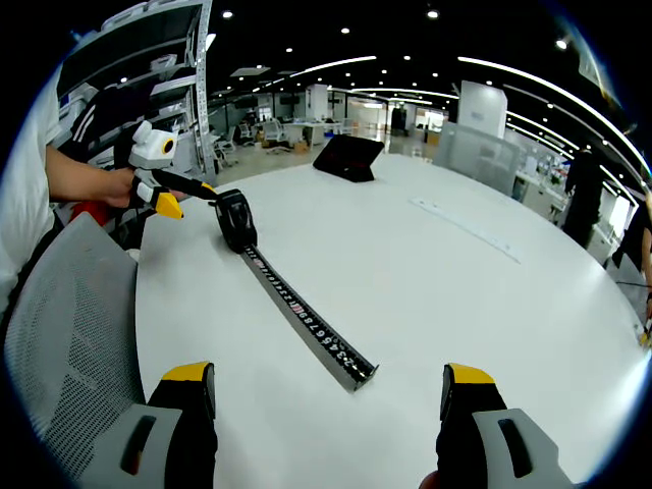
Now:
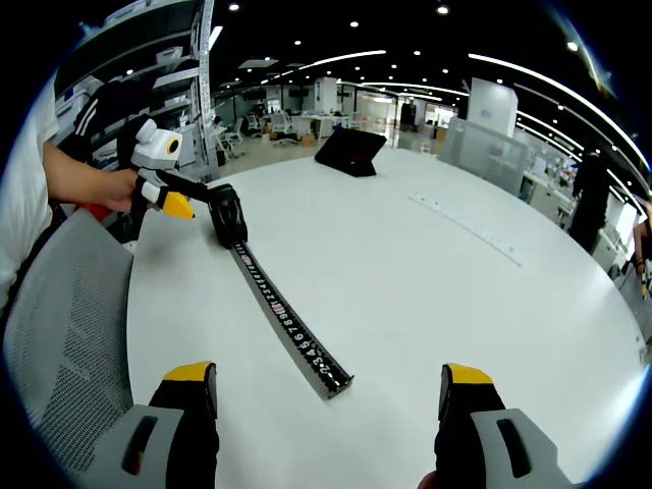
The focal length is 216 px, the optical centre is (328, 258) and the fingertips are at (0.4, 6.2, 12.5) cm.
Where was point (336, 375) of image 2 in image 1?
[361, 367]
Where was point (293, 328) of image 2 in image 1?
[314, 325]
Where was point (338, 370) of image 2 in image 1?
[362, 362]
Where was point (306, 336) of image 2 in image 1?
[327, 332]
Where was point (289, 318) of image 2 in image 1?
[309, 316]
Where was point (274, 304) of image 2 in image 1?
[292, 304]
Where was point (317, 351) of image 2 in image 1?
[340, 346]
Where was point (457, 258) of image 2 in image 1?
[459, 257]
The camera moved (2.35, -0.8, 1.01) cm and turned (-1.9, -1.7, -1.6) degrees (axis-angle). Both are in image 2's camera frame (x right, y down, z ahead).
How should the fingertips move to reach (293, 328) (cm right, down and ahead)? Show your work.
In image 1: (314, 325)
Lens distortion: small
Corrected for the turn = (314, 325) rotated by (1.9, 1.7, 1.6) degrees = (319, 317)
Parallax in x = 319 - 293 = 26 px
Pixels from centre = 319 - 328 = -9 px
Depth = (focal length × move right - pixels from centre × move ahead) / parallax = (216 × 2.35 - (-9) × 1.01) / 26 = (507.6 - (-9.09)) / 26 = 516.69 / 26 = 19.9 cm
Right of the camera ≈ -3.4 cm
Down from the camera ≈ 6.7 cm
From the fingertips = (right, down, depth) - fingertips = (-3.4, 6.7, 19.9) - (0.4, 6.2, 12.5) = (-3.8, 0.5, 7.4) cm
Would closing now pinch that exact spot? no
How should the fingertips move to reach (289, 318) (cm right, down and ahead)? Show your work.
In image 1: (309, 316)
Lens distortion: small
Corrected for the turn = (309, 316) rotated by (1.9, 1.7, 1.6) degrees = (314, 308)
Parallax in x = 314 - 289 = 25 px
Pixels from centre = 314 - 328 = -14 px
Depth = (focal length × move right - pixels from centre × move ahead) / parallax = (216 × 2.35 - (-14) × 1.01) / 25 = (507.6 - (-14.14)) / 25 = 521.74 / 25 = 20.9 cm
Right of the camera ≈ -3.9 cm
Down from the camera ≈ 6.0 cm
From the fingertips = (right, down, depth) - fingertips = (-3.9, 6.0, 20.9) - (0.4, 6.2, 12.5) = (-4.3, -0.2, 8.4) cm
Would closing now pinch that exact spot? no
